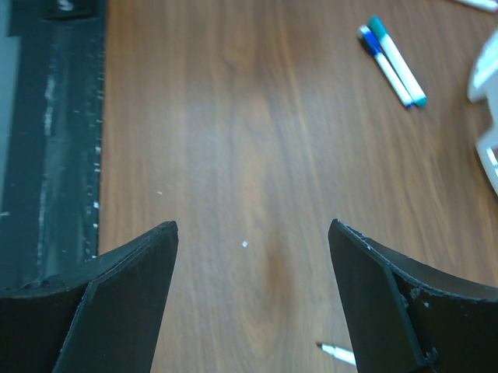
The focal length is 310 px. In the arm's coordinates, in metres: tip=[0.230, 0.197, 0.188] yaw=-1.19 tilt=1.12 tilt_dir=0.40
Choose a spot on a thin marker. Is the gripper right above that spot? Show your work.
Thin marker: at (390, 48)
Where the gripper would land: (262, 248)
Gap right in the image ≈ 0.151 m
Gap up in the image ≈ 0.227 m
Image right, in the arm's axes = (cos(yaw), sin(yaw)) = (cos(-1.19), sin(-1.19)) = (0.372, -0.928)
Image up, in the arm's axes = (-sin(yaw), cos(yaw)) = (0.928, 0.372)
Move = gap right * image right + gap up * image up = 0.151 * (0.372, -0.928) + 0.227 * (0.928, 0.372) = (0.267, -0.056) m
Goal = tip + move = (0.230, 0.197) + (0.267, -0.056) = (0.497, 0.141) m
Distance to move = sqrt(0.267^2 + (-0.056)^2) = 0.273 m
Lined up (within 0.02 m)? 0.273 >= 0.02, so no
